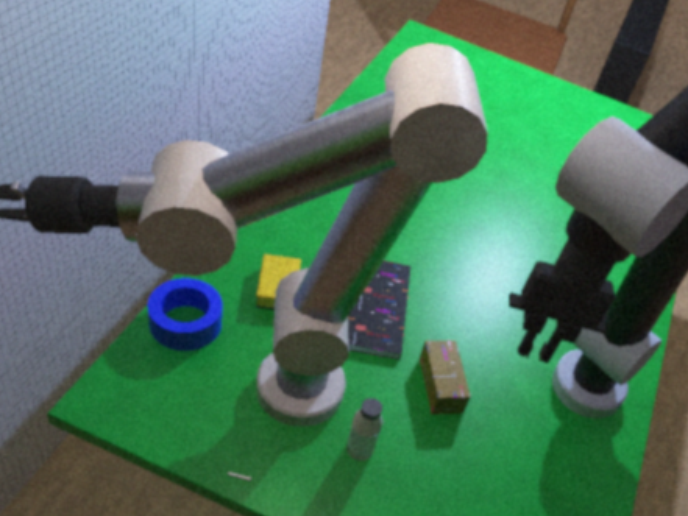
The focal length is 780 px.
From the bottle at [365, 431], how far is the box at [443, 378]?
About 0.19 meters, straight-line.
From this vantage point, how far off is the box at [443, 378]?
Around 1.24 meters.
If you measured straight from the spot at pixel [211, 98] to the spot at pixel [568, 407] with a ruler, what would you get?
Close to 1.06 meters.
